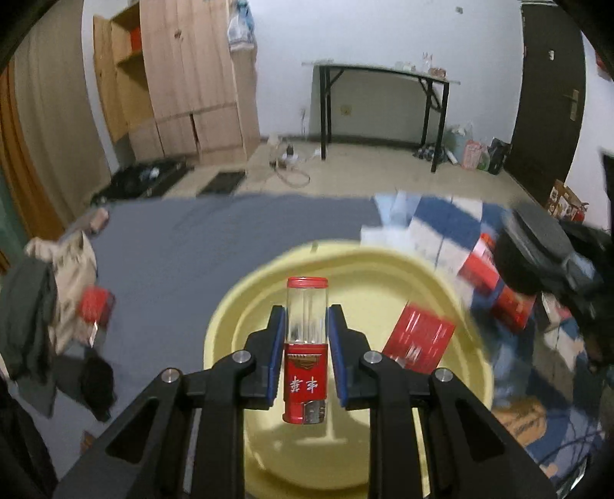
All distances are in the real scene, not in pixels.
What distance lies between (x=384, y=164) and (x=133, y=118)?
200.3cm

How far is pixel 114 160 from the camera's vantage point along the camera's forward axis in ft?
4.647

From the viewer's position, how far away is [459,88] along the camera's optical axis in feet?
4.066

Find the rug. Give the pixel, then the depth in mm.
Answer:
(441, 218), 328 mm

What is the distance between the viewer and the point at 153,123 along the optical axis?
4.333 feet

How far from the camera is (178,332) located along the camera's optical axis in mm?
229

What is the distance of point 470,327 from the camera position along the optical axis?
18.6 centimetres

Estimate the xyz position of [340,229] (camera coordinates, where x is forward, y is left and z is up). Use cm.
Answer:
(33.3, -5.3, 3.6)

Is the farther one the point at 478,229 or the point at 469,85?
the point at 469,85

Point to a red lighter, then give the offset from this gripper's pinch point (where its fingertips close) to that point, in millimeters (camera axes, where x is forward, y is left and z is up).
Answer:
(307, 354), offset (-29, -2, -11)

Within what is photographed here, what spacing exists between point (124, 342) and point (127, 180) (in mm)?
1589

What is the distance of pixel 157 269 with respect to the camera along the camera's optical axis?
0.288 metres

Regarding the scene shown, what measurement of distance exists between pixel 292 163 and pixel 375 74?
991 mm

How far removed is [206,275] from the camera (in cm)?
28.2

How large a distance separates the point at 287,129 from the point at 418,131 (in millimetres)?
1108

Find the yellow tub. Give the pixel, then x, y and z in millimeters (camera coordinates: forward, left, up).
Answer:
(226, 326), at (215, 76, -70)

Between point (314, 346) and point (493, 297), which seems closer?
point (314, 346)

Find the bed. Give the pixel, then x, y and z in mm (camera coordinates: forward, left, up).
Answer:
(184,246), at (317, 176, 13)

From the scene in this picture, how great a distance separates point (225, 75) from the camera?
112.5 centimetres

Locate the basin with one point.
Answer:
(238,303)

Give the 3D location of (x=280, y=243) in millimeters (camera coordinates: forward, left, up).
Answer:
(315, 31, 14)

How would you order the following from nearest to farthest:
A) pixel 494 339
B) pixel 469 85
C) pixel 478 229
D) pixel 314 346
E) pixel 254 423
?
pixel 314 346, pixel 254 423, pixel 494 339, pixel 478 229, pixel 469 85
